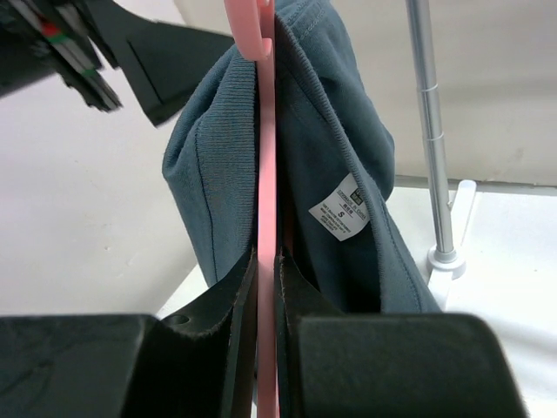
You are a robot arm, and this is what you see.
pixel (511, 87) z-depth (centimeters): 53
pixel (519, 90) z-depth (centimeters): 53
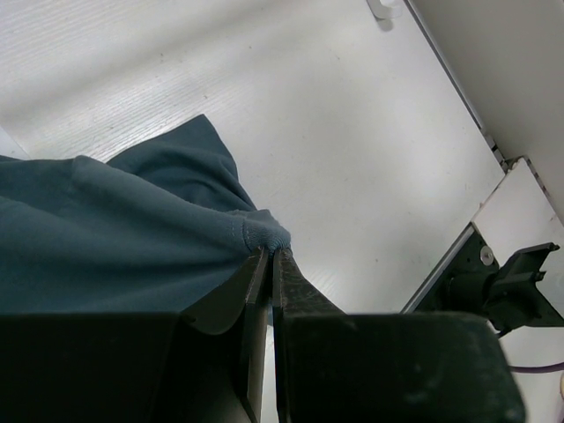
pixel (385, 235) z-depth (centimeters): 45
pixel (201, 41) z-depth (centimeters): 37
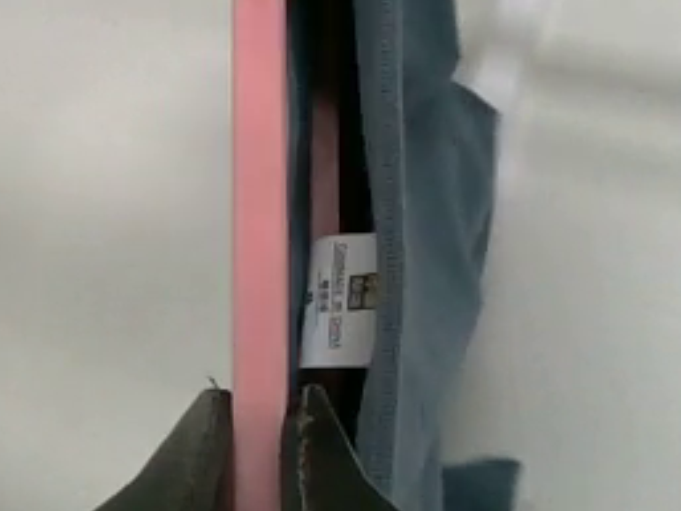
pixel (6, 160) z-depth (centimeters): 77
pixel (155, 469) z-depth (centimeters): 11
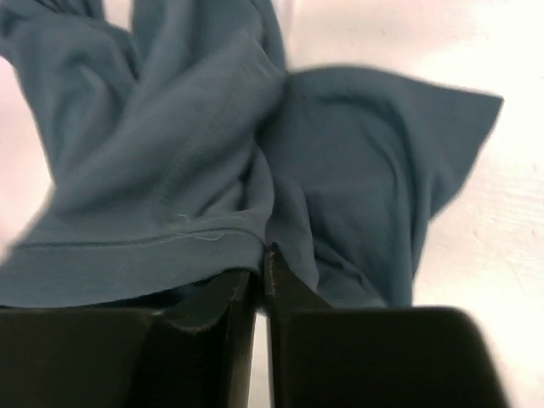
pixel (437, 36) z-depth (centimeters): 22
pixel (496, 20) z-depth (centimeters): 20
